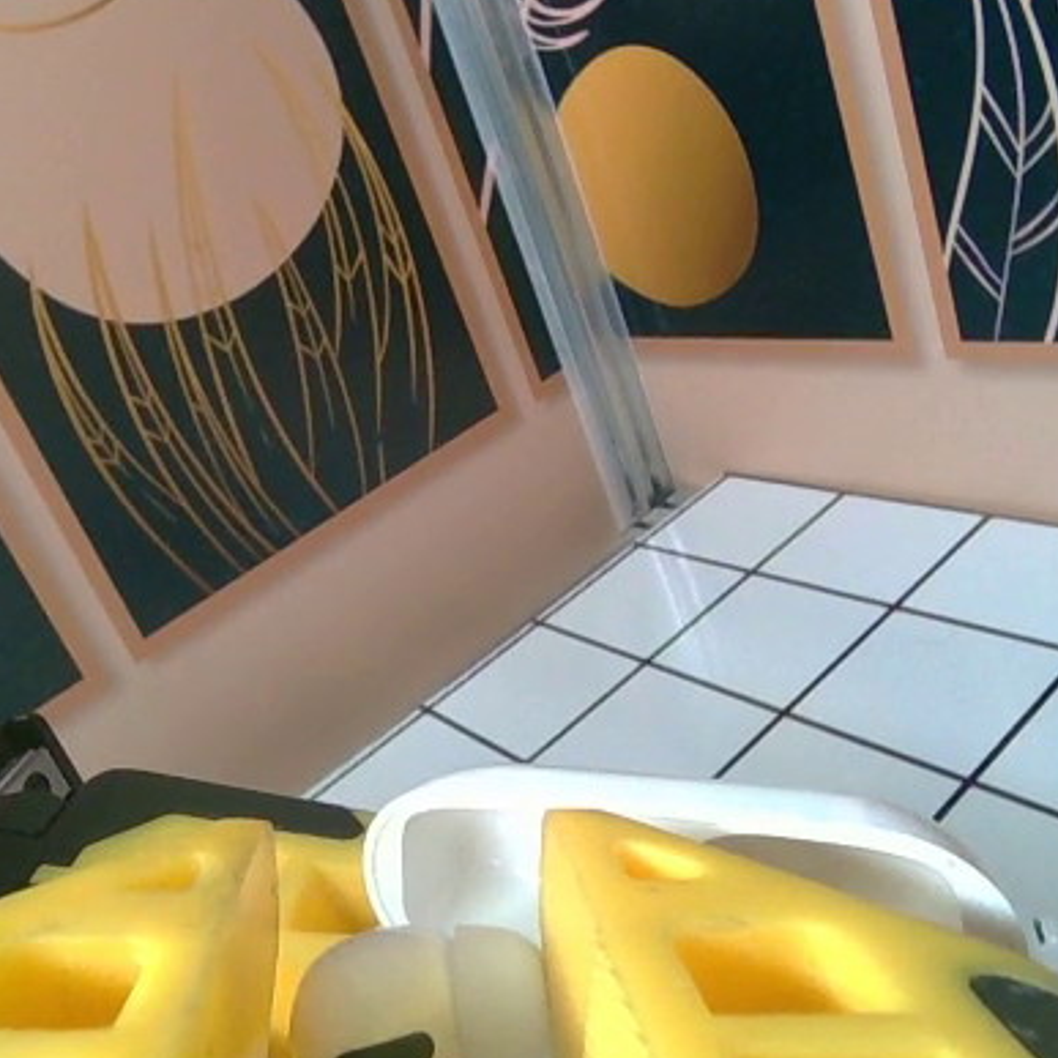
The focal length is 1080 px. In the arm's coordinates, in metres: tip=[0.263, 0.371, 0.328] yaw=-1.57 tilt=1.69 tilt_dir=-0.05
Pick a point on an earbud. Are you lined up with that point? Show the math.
Earbud: pixel (408, 1021)
Going straight down, the gripper lands at: (485, 1024)
Error right in the image: about -0.007 m
Error up in the image: about 0.000 m
Image right, in the arm's axes = (cos(yaw), sin(yaw)) = (cos(-1.57), sin(-1.57)) = (0.001, -1.000)
Image up, in the arm's axes = (-sin(yaw), cos(yaw)) = (1.000, 0.001)
Move = error right * image right + error up * image up = -0.007 * (0.001, -1.000) + 0.000 * (1.000, 0.001) = (0.000, 0.007) m
Target = tip + move = (0.263, 0.371) + (0.000, 0.007) = (0.263, 0.378) m
Distance to move = sqrt(0.000^2 + 0.007^2) = 0.007 m
Lined up (within 0.02 m)? 0.007 < 0.02, so yes
